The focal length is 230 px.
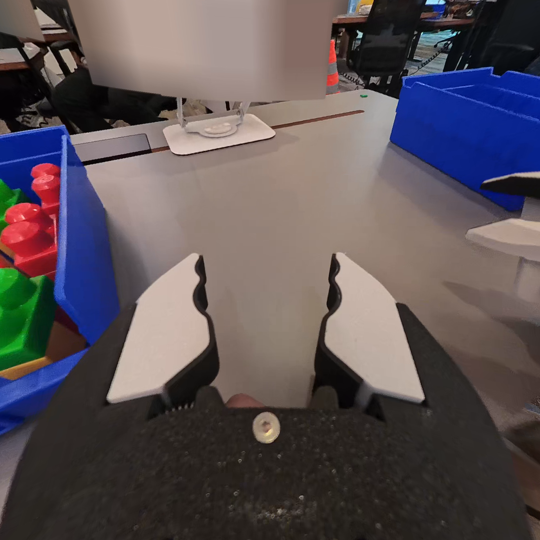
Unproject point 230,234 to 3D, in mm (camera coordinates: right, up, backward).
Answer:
(-51, 46, -296)

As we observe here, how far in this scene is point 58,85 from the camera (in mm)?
1191

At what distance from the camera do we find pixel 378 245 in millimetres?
280

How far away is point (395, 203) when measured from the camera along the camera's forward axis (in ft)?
1.099

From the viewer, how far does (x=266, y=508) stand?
0.039 m

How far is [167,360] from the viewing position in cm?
6.7

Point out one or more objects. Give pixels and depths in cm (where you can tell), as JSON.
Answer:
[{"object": "blue bin", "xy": [79, 248], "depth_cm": 16.6}, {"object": "orange cone", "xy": [331, 73]}, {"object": "green block", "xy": [20, 315], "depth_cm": 15.4}, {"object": "bare grey table", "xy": [263, 204], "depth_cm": 33.8}]

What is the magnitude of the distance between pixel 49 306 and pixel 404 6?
10.258 ft

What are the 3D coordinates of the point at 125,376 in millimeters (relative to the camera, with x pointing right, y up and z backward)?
(-40, -30, -63)

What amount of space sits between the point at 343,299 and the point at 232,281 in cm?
17.3

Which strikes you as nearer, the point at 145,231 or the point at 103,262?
the point at 103,262

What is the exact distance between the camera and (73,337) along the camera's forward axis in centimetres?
19.1

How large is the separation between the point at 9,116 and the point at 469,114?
9.738ft

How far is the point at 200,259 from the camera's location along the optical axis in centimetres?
11.8

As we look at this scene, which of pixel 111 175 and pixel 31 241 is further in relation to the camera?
pixel 111 175

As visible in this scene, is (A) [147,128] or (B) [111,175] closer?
(B) [111,175]

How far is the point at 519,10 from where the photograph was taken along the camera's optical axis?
1.455m

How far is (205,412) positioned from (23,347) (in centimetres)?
16.9
